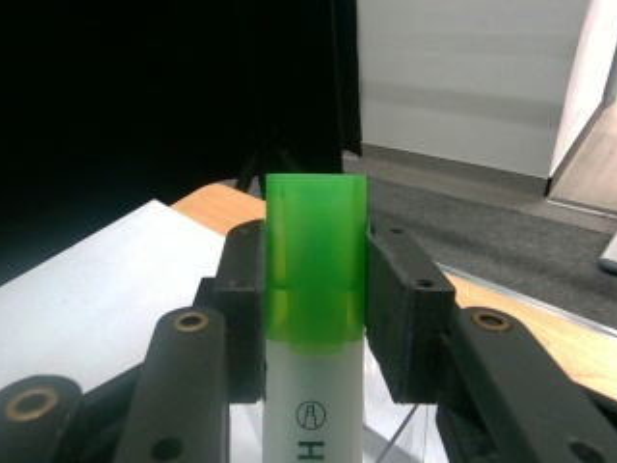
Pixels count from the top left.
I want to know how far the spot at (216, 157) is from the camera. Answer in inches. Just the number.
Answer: 53.9
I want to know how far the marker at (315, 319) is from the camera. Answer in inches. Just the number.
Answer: 3.6
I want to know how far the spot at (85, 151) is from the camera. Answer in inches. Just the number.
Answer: 39.1
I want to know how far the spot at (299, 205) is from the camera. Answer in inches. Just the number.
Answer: 3.6
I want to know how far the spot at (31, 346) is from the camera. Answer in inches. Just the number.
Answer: 14.5
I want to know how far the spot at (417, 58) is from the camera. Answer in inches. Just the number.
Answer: 62.9
